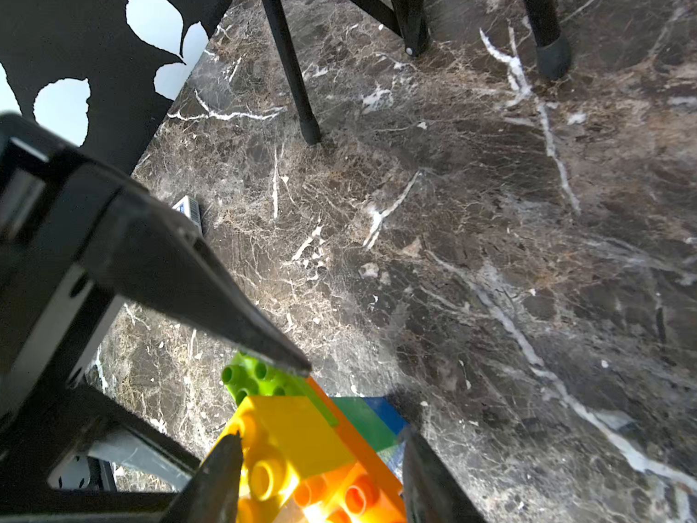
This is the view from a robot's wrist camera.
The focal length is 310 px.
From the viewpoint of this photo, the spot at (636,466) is 6.2 inches away.
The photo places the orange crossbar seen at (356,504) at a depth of 4.3 inches.
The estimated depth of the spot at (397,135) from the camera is 11.0 inches.
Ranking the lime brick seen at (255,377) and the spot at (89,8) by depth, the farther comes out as the spot at (89,8).
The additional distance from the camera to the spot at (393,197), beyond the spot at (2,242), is 7.9 inches.
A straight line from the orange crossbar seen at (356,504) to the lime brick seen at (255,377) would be 2.6 inches long.
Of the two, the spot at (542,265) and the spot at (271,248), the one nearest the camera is the spot at (542,265).
